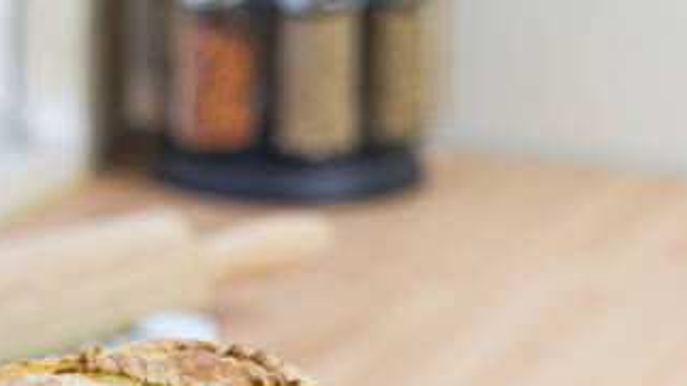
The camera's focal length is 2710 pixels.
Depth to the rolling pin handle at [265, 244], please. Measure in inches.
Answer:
57.5 in or so.
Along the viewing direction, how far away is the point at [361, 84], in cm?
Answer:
170.0 cm, roughly.
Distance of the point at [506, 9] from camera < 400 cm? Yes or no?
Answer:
Yes.
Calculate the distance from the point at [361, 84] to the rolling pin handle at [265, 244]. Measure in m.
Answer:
Straight line: 0.274 m.
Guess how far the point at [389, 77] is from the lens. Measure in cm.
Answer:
I'd estimate 168.9 cm.
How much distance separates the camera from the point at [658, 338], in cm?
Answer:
Approximately 147.0 cm.
